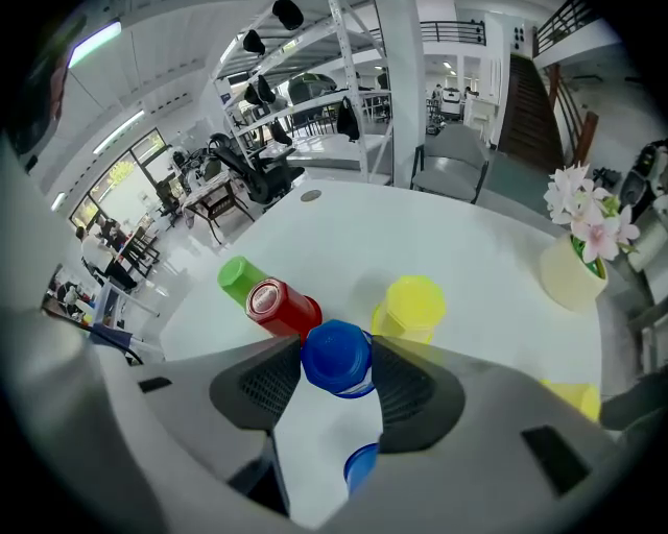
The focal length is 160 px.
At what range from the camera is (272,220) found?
1.201ft

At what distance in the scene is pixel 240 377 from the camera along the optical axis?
4.9 centimetres

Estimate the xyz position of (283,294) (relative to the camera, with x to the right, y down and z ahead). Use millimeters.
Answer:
(-50, 31, 141)

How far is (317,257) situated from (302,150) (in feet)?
4.981

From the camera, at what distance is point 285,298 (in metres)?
0.139

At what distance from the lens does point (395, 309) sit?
114 millimetres

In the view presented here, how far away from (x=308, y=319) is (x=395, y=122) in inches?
59.64

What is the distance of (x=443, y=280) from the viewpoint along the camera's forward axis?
0.193 meters

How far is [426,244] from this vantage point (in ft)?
0.766

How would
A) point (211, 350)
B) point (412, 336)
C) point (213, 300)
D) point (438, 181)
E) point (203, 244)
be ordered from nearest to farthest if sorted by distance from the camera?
point (412, 336), point (211, 350), point (213, 300), point (438, 181), point (203, 244)

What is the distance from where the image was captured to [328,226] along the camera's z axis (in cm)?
30.5

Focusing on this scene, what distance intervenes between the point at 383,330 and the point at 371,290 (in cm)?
6.7

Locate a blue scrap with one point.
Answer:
(362, 464)

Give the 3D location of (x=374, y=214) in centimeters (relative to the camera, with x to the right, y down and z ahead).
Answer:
(7.3, -9.4, 30.2)

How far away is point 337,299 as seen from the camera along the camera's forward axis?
0.210 metres

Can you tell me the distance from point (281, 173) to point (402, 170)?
1159 millimetres

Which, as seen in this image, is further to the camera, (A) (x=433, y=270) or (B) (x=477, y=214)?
(B) (x=477, y=214)

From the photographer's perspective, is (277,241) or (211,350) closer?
(211,350)
